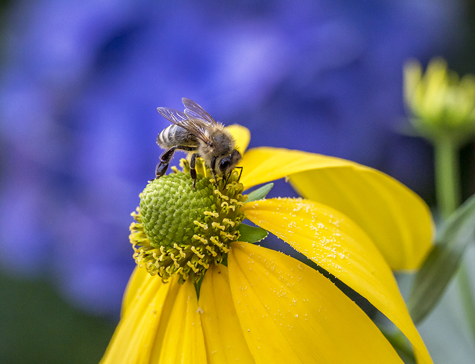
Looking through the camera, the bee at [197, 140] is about 8.6 cm away.
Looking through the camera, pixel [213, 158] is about 8.2 cm away.
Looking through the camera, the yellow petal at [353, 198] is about 8.7 cm away.
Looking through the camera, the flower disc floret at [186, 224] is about 7.8 cm away.
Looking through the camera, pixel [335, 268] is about 6.8 cm away.
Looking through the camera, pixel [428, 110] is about 11.5 cm away.
